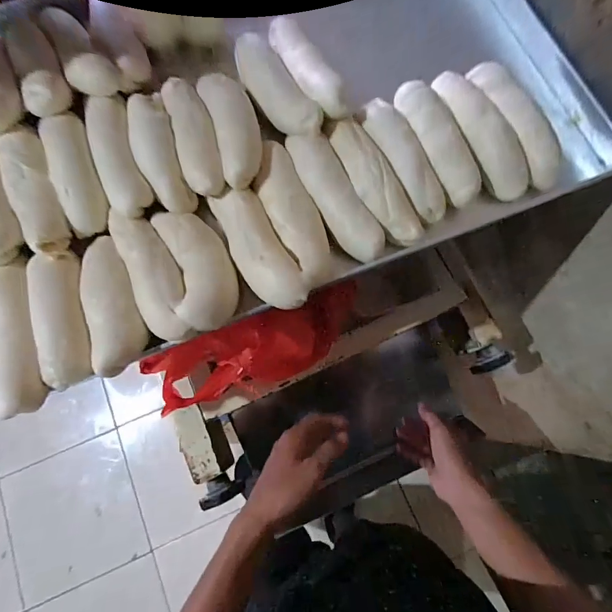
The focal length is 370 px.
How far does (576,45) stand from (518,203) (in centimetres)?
18.4

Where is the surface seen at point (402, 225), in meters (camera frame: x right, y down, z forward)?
(0.094, -0.078, 0.359)

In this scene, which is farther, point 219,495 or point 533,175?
point 219,495

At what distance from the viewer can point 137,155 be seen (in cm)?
37.1

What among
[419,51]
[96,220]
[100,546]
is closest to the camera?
[96,220]

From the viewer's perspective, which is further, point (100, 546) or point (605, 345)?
point (100, 546)

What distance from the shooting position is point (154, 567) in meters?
1.14

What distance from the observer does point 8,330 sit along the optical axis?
322 millimetres

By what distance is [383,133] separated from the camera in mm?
383

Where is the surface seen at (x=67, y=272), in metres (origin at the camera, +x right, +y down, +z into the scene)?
(-0.220, -0.031, 0.342)

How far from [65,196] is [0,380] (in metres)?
0.18

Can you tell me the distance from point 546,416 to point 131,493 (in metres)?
1.21

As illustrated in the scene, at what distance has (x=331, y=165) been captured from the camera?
0.37 meters

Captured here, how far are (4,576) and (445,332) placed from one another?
179.7 centimetres

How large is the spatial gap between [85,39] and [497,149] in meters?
0.47

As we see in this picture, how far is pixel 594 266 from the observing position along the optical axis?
0.48 metres

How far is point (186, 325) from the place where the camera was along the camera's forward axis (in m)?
0.31

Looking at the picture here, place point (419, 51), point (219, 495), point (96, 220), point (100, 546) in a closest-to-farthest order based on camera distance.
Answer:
point (96, 220) < point (219, 495) < point (419, 51) < point (100, 546)

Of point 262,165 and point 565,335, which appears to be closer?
point 262,165

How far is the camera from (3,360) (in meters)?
0.31

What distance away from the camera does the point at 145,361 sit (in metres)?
0.46

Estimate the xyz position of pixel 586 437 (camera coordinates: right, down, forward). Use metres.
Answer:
(0.459, 0.215, 0.604)

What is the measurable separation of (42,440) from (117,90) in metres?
1.25
